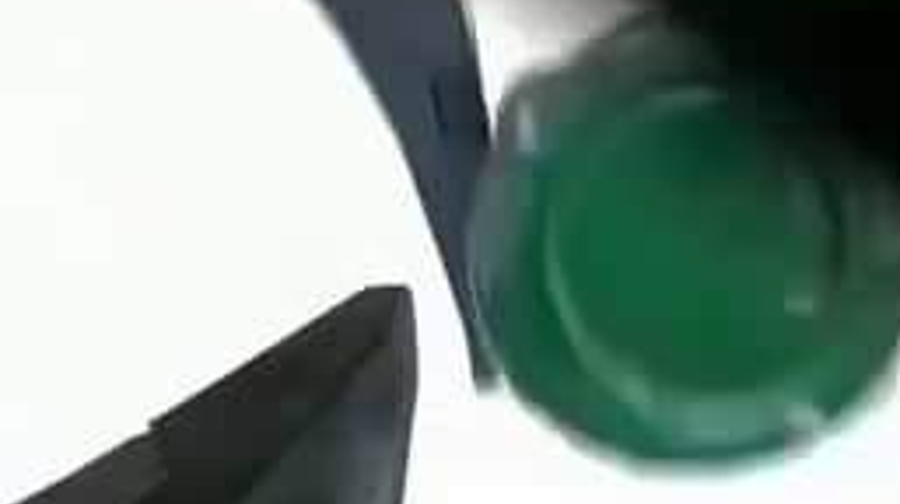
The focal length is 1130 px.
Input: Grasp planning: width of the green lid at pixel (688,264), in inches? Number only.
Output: 1.8
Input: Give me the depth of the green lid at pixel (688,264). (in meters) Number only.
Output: 0.112
